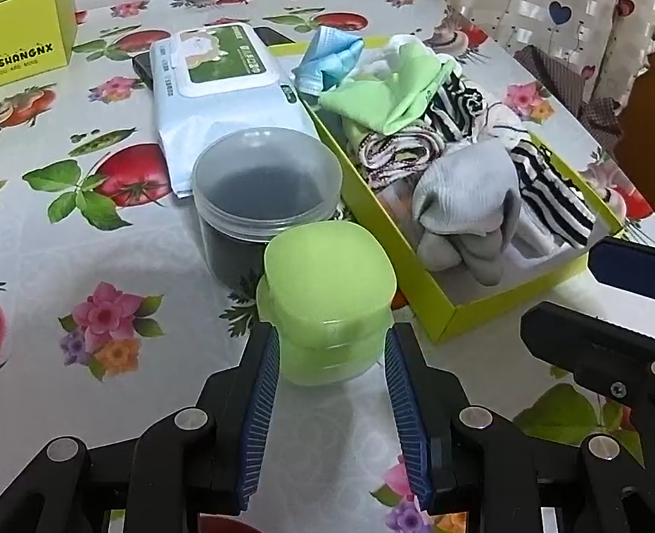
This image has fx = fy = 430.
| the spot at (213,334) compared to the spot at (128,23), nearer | The spot at (213,334) |
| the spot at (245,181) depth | 0.201 m |
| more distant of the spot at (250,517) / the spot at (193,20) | The spot at (193,20) |
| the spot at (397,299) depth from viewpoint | 0.225 m |
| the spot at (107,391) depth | 0.180 m |
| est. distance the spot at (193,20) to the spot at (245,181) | 0.391 m |
